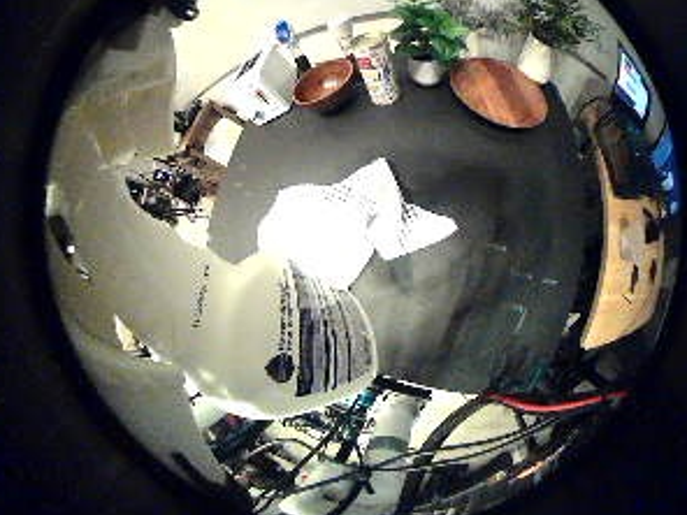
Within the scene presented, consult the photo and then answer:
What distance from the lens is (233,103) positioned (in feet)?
2.662

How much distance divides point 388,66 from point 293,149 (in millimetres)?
334

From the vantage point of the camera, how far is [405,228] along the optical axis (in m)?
0.298

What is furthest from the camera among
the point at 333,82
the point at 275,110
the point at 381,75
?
the point at 275,110

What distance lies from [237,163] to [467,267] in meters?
0.781

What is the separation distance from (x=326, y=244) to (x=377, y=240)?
0.380 ft

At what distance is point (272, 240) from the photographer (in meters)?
0.439

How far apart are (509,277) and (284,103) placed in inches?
29.96

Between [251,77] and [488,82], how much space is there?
2.082 feet

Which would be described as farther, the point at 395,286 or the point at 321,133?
the point at 321,133

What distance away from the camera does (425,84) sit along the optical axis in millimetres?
257

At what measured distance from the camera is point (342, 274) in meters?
0.361

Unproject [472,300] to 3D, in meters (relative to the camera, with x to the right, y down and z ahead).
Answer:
(0.234, 0.093, 0.276)

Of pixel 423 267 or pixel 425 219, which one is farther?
pixel 423 267

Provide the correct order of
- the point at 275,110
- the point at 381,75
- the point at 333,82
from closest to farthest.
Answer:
the point at 381,75 → the point at 333,82 → the point at 275,110

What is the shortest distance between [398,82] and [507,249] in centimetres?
49.4

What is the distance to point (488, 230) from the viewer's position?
10.10 inches

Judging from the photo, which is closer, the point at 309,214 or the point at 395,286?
the point at 395,286

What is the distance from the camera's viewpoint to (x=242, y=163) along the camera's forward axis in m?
0.532

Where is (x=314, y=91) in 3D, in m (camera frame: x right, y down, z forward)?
(-0.102, -0.471, 0.360)

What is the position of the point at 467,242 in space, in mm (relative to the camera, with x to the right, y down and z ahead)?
(227, -18, 275)

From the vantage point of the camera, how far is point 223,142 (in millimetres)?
799

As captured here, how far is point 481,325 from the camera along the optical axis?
26.9 cm
